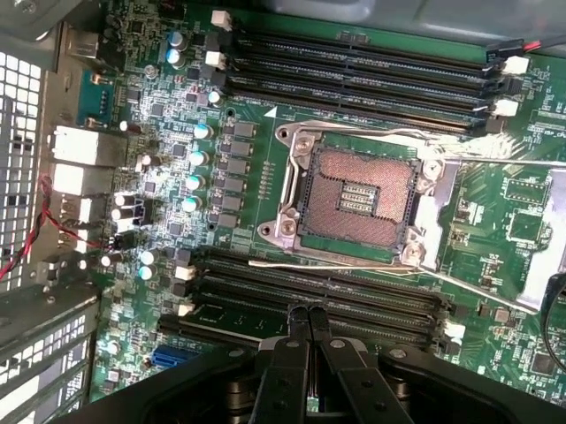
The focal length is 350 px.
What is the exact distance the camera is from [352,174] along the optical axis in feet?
0.63

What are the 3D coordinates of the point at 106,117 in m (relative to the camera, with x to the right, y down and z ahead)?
(-0.103, -0.058, 0.202)

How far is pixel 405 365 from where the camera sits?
9.5 centimetres

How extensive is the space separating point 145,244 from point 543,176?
0.744 ft

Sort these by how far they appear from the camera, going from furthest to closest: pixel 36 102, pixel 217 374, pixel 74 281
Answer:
pixel 74 281 → pixel 36 102 → pixel 217 374

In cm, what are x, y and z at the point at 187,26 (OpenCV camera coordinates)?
(-5.4, -10.8, 19.5)

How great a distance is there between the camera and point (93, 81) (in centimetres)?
19.6

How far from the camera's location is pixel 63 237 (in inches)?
7.76

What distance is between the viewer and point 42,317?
0.581ft

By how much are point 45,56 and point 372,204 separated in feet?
0.59

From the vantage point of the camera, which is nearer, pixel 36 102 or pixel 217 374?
pixel 217 374

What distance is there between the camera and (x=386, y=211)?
192mm

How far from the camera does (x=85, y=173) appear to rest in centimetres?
18.2

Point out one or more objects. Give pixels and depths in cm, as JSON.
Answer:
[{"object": "ram", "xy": [240, 311], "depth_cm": 20.0}, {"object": "CPU socket", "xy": [358, 199], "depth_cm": 19.3}]

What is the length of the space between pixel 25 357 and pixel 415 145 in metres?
0.22

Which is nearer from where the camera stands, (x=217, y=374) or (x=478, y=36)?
(x=217, y=374)

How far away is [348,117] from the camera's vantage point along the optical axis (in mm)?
190

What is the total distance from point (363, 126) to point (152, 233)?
138 millimetres
